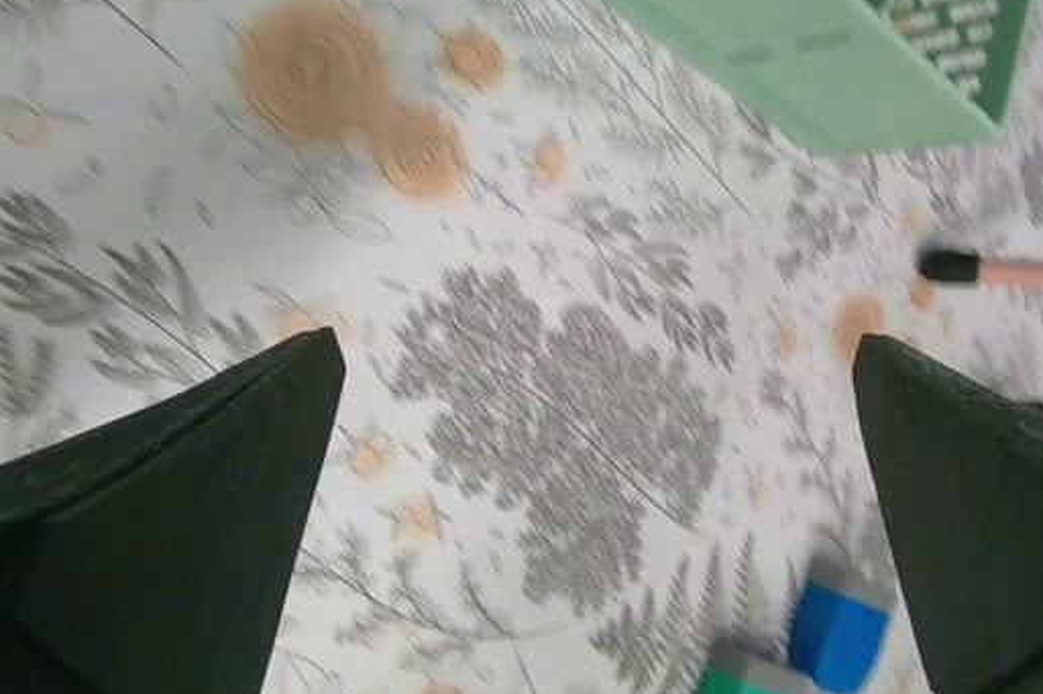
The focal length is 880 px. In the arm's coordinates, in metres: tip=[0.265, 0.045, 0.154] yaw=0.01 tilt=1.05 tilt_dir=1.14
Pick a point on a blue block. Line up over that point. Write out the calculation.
Blue block: pixel (844, 601)
Going straight down, the gripper lands at: (309, 309)
Error right in the picture ≈ 0.231 m
Error up in the picture ≈ -0.134 m
Picture right, in the arm's axes = (cos(yaw), sin(yaw)) = (cos(0.01), sin(0.01)) = (1.000, 0.010)
Picture up, in the arm's axes = (-sin(yaw), cos(yaw)) = (-0.010, 1.000)
Move = error right × picture right + error up × picture up = 0.231 × (1.000, 0.010) + (-0.134) × (-0.010, 1.000) = (0.232, -0.132) m
Goal = tip + move = (0.265, 0.045) + (0.232, -0.132) = (0.497, -0.087) m
Distance to move = √(0.232² + (-0.132)²) = 0.267 m
Lined up before the move (within 0.02 m)? 0.267 ≥ 0.02, so no
